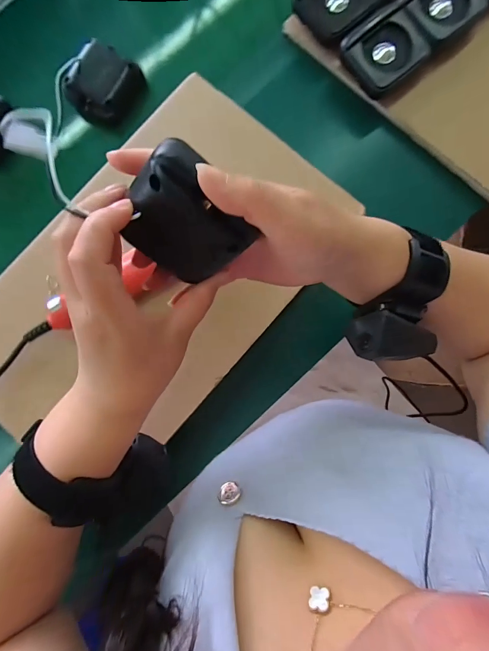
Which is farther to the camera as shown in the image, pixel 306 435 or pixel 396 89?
pixel 396 89

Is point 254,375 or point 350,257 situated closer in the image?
point 350,257

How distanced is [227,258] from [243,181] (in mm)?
44

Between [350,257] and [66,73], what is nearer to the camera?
[350,257]

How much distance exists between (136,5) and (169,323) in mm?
921

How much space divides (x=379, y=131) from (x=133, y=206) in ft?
1.054

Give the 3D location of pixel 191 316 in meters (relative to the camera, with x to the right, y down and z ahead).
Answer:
(-0.034, -0.006, 0.213)

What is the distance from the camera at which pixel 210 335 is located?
0.345 m

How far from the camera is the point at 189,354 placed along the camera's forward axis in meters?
0.333

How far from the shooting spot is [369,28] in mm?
325

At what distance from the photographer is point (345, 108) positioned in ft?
1.229

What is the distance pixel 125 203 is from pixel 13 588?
0.822 feet

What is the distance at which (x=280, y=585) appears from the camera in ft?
0.651

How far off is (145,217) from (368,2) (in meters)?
0.361

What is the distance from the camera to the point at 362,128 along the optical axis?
0.374m

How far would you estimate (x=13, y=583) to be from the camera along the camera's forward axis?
21.3cm

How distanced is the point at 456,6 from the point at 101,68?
1.204ft

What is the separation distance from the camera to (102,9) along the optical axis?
2.382 ft

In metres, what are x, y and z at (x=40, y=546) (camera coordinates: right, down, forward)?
(-0.138, 0.150, 0.225)

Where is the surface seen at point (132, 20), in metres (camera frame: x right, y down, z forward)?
(-0.257, -0.697, 0.760)

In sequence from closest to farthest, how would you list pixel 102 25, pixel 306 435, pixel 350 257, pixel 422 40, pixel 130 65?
pixel 350 257 < pixel 306 435 < pixel 422 40 < pixel 130 65 < pixel 102 25

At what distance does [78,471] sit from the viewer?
0.212 m

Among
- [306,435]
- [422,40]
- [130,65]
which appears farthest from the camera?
[130,65]
